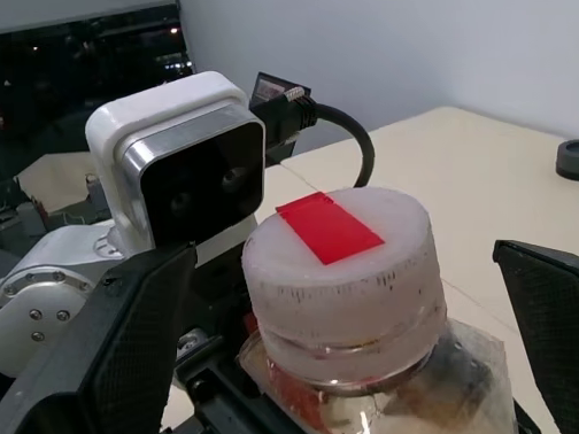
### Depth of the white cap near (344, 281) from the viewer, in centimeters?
8.8 cm.

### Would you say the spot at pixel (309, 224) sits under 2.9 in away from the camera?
no

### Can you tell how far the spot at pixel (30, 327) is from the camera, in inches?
I'd say 8.4 in.

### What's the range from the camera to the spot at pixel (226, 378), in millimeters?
Maybe 152 mm.

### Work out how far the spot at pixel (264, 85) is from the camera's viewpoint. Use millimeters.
About 1008 mm from the camera.

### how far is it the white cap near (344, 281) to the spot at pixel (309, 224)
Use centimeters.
roughly 2.7 cm

